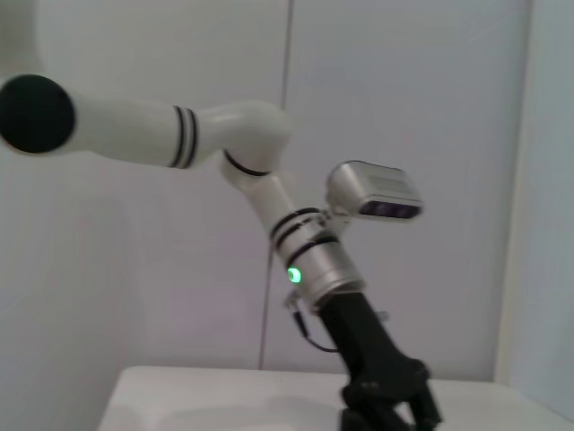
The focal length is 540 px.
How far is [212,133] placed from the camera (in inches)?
18.03

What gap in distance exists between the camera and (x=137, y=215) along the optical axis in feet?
2.311

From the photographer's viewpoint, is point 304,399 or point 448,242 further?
point 448,242

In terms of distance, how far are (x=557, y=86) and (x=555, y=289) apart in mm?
270

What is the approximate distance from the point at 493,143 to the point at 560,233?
0.517 ft

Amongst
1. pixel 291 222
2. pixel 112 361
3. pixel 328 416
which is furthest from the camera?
pixel 112 361

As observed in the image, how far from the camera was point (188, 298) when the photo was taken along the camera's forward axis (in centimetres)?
72.5

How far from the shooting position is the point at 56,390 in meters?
0.703

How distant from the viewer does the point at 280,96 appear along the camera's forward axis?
72.0cm

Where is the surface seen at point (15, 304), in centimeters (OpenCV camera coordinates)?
(-34.7, 11.0, 68.6)

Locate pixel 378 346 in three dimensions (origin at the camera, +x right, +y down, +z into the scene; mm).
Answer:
(69, 105, 443)

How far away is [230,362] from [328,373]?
0.137 meters

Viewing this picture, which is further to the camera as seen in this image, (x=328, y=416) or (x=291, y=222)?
(x=328, y=416)

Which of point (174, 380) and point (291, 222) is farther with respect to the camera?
point (174, 380)

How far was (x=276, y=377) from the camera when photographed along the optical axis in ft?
2.335

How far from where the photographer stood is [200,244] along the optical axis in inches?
28.43

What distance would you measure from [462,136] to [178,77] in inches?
15.71

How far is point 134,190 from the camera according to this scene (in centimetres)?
70.1

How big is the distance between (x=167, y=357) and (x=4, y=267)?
0.233m

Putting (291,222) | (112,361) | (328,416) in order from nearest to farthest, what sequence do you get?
(291,222)
(328,416)
(112,361)

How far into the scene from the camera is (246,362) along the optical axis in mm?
744

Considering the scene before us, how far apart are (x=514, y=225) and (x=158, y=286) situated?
50.9 centimetres

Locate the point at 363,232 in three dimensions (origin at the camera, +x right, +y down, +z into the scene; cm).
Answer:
(9.9, 2.1, 75.9)
